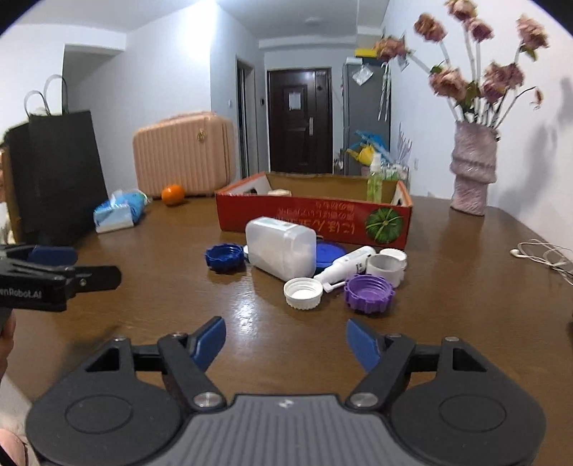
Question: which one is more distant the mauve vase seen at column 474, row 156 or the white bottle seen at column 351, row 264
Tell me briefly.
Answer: The mauve vase lies farther out.

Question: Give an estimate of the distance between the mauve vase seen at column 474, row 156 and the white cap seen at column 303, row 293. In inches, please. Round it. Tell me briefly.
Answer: Around 23 inches.

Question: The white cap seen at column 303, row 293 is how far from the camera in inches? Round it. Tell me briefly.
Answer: 11 inches.

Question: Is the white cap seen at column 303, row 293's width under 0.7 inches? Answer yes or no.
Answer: no

